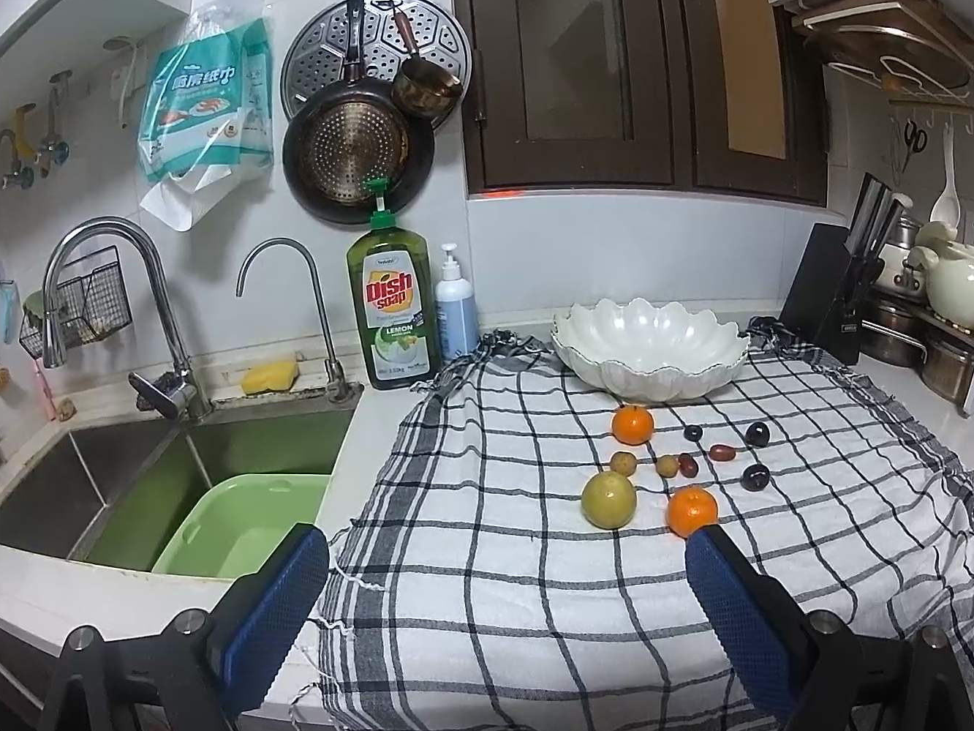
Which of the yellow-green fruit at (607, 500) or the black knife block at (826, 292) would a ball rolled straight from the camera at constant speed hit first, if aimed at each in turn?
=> the yellow-green fruit
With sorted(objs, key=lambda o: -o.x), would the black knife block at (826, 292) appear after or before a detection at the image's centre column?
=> before
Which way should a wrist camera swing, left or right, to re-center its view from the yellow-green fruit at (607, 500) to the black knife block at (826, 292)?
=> right
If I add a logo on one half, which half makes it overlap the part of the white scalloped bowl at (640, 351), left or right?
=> right
